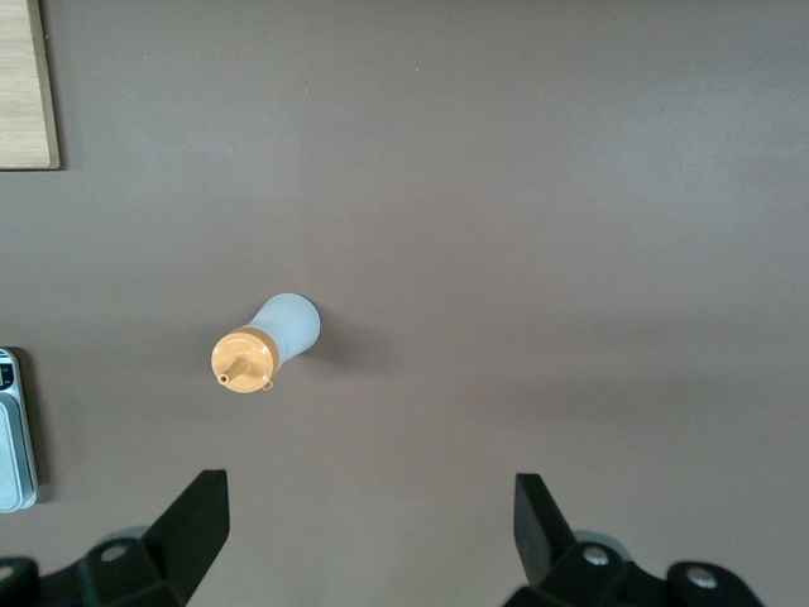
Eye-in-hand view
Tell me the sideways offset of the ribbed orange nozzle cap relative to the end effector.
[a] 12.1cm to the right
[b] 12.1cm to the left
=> [b] 12.1cm to the left
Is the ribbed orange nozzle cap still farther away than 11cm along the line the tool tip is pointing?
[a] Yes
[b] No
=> [a] Yes
